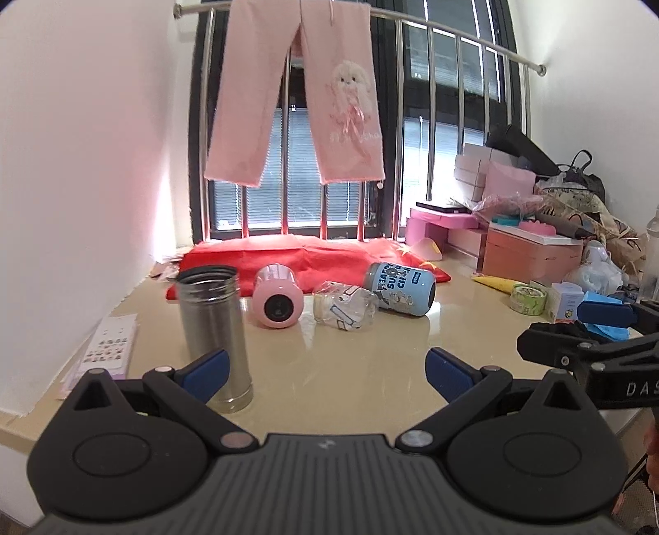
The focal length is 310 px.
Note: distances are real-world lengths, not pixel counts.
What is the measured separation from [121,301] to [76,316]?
7.45 inches

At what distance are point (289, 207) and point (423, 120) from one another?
0.603m

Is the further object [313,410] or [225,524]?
[313,410]

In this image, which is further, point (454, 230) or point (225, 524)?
point (454, 230)

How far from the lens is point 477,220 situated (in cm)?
79.6

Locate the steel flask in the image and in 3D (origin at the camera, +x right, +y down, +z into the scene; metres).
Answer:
(214, 333), at (-0.105, 0.054, 0.268)

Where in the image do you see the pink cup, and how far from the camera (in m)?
[278,301], 0.457 m

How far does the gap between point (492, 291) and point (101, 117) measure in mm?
918

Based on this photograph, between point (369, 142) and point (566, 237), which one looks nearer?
point (566, 237)

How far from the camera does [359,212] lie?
1042 mm

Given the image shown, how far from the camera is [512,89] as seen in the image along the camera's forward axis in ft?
3.359

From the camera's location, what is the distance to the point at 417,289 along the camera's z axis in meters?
0.491

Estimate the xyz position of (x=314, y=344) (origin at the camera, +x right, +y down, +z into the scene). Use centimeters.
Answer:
(-2.1, 10.1, 44.1)

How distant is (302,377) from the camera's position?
0.365 m

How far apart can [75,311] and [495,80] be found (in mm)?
1625

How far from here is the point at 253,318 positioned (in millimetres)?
517

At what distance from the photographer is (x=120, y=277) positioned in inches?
22.25

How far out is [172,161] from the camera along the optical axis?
3.002ft

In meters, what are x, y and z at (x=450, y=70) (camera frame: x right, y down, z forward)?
(0.483, -0.811, 0.954)
